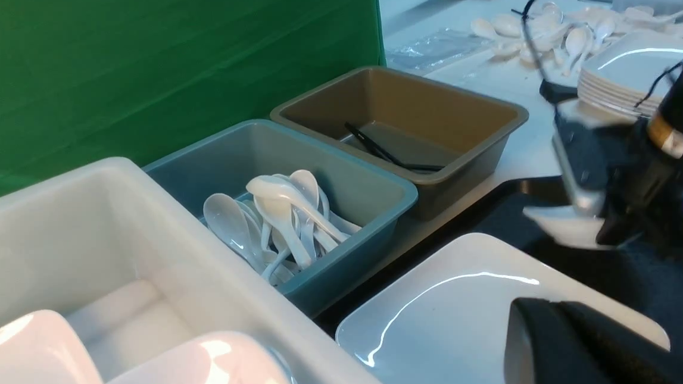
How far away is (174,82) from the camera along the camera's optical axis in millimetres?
668

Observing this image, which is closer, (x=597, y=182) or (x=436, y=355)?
(x=597, y=182)

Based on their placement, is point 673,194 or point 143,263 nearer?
point 673,194

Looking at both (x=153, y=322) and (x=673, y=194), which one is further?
(x=153, y=322)

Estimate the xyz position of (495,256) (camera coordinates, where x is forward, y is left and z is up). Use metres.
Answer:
(0.582, -0.167, -0.071)

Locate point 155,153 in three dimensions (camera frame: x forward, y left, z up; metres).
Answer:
(0.686, 0.235, 0.049)

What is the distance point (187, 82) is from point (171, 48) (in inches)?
1.89

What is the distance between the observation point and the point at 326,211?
64.5cm

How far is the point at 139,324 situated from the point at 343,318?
21.5cm

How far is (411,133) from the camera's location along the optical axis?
0.853m

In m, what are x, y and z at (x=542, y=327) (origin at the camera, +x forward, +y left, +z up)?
(0.098, -0.037, -0.025)

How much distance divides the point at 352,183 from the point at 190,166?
215mm

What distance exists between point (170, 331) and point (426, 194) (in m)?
0.317

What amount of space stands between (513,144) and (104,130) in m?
0.565

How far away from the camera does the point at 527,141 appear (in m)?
0.816

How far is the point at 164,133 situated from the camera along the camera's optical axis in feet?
2.247

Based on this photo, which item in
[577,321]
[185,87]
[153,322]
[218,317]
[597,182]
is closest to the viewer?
[577,321]

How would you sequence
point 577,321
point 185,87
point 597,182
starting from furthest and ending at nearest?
point 185,87 → point 597,182 → point 577,321

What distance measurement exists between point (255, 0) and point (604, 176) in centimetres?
49.1

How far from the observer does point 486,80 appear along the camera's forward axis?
1.014 m

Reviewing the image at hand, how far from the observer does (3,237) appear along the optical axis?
522 mm

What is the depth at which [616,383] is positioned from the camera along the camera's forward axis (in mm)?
83

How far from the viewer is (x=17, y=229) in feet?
1.731
